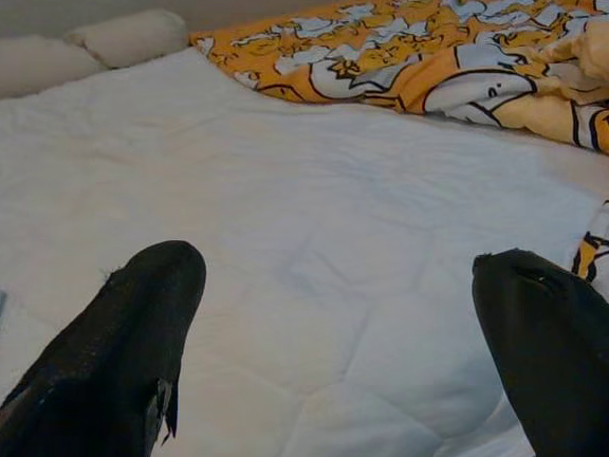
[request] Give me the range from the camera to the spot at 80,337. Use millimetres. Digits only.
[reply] 63
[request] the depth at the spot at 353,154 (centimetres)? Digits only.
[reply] 58.4
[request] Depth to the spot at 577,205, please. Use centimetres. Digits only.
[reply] 44.0
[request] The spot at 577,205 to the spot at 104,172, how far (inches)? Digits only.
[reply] 24.3
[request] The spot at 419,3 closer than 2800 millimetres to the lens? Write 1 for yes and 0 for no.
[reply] 1
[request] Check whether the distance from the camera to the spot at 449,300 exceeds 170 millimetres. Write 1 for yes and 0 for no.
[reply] 1
